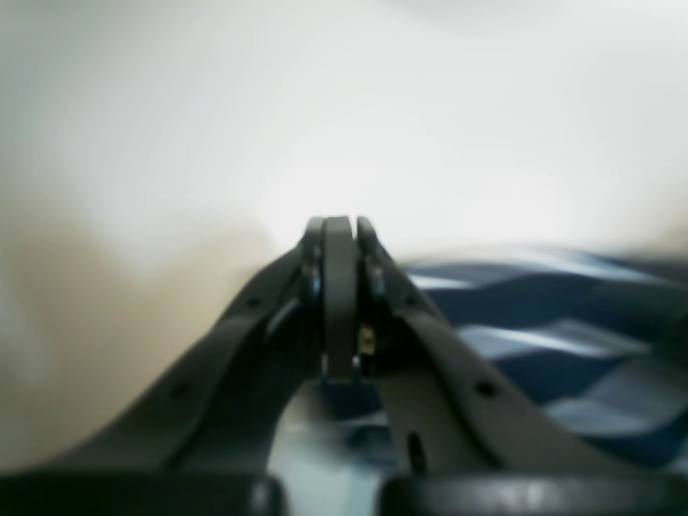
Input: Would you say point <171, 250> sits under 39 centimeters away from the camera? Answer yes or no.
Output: Yes
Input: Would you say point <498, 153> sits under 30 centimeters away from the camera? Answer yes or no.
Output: Yes
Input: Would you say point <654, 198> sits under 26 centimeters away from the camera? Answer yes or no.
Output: Yes
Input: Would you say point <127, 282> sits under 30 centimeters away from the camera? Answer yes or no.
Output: Yes
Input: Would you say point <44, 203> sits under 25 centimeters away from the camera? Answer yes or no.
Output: Yes
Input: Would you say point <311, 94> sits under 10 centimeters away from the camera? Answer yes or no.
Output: No
